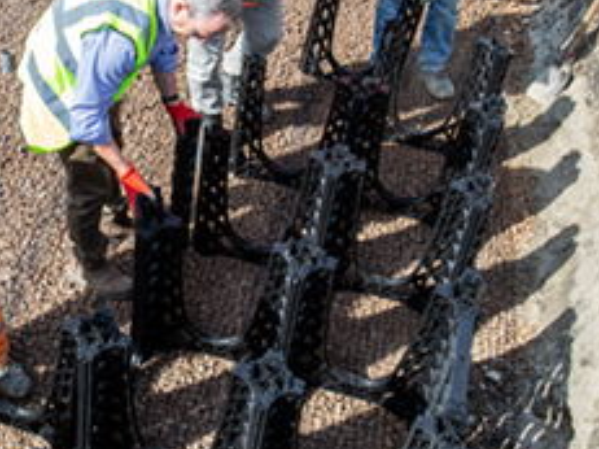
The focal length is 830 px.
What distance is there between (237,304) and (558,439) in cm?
174

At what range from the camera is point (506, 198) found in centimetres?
576

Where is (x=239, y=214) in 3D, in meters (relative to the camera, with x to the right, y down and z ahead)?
(-0.39, -0.07, 5.23)

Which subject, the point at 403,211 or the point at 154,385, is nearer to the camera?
the point at 154,385

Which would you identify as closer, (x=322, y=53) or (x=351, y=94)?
(x=351, y=94)

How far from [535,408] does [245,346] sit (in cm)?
152

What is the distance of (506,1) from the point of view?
7182 mm

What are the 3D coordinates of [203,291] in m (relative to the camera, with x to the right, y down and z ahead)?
(-0.57, 0.39, 4.79)

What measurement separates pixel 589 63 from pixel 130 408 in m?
4.19

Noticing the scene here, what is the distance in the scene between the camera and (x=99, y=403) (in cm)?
354

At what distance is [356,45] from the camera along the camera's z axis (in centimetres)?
663

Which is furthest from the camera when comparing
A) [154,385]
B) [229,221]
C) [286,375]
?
[229,221]

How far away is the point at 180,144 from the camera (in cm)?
443

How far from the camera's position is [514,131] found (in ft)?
20.4

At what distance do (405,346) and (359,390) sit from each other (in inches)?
21.6

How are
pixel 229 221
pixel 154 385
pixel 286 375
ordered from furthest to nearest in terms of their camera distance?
pixel 229 221, pixel 154 385, pixel 286 375

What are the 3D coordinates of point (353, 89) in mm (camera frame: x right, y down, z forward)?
(295, -783, 4858)

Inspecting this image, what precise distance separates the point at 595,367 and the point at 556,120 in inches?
89.1

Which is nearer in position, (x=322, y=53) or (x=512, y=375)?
(x=512, y=375)

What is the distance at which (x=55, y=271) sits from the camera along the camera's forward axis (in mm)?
4657

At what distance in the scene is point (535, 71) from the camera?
660 centimetres

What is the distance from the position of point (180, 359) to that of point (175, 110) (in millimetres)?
1331

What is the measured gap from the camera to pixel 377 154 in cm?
518
